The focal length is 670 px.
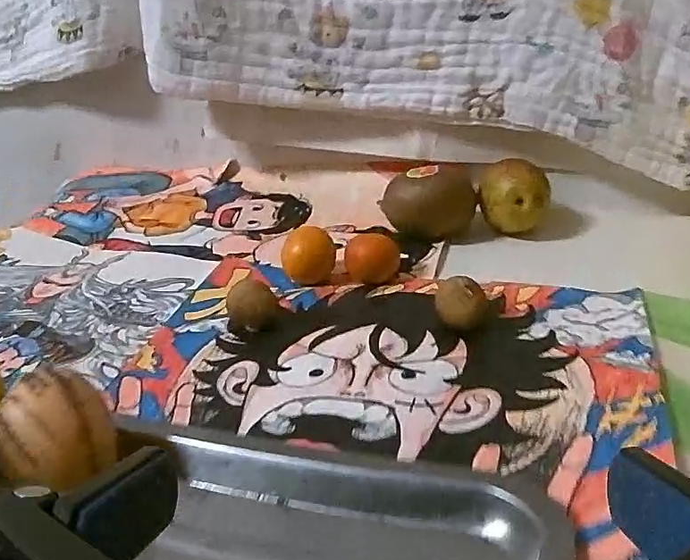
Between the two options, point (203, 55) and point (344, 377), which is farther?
point (203, 55)

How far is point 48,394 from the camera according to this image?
0.230m

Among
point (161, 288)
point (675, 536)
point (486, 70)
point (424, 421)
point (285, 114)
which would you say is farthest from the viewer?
point (285, 114)

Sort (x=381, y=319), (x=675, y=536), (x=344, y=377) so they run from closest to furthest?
(x=675, y=536) < (x=344, y=377) < (x=381, y=319)

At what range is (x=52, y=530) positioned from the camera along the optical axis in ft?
0.255

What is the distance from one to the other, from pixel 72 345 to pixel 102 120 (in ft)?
1.090

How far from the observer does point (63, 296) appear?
16.20 inches

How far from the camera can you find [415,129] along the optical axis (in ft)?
1.651

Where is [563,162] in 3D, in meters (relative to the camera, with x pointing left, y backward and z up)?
(-0.166, -0.487, 0.091)

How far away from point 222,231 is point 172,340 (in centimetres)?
15.7

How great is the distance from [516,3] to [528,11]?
1.1cm

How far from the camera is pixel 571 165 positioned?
0.487m

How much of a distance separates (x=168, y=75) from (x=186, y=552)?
0.375 m

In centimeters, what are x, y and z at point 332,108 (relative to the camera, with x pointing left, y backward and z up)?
(1.1, -49.7, 13.0)

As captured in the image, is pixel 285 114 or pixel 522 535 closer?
pixel 522 535

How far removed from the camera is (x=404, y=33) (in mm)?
464

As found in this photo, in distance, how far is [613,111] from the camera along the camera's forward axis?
432mm

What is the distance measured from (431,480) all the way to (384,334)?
0.125 meters

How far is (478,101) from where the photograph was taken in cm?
46.9

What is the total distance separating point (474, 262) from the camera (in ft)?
1.408

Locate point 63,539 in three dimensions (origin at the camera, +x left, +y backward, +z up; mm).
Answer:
(37, -76, -33)

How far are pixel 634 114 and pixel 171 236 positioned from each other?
1.147ft
